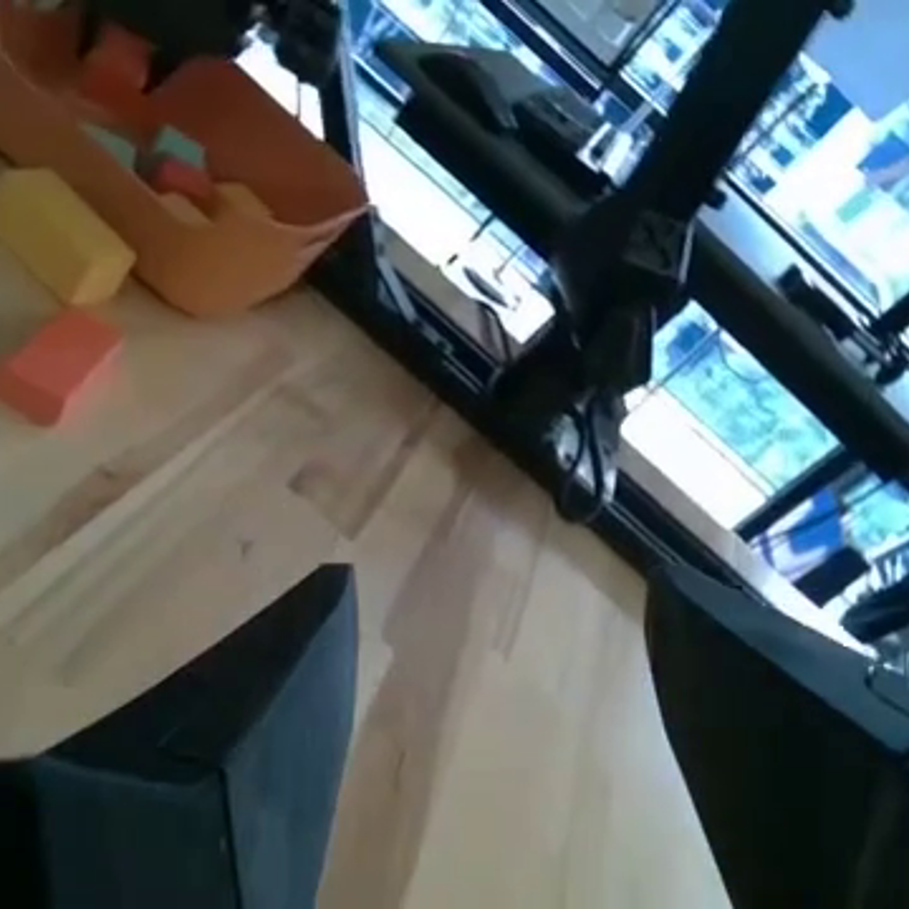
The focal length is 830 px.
What depth does the camera see the orange bin at? Use cm.

41.4

6 cm wide hole, the yellow block seen at (41,215) pass or not
Yes or no?

yes

How far does the camera sit from the yellow block seen at (41,215)? Use cm.

36.6

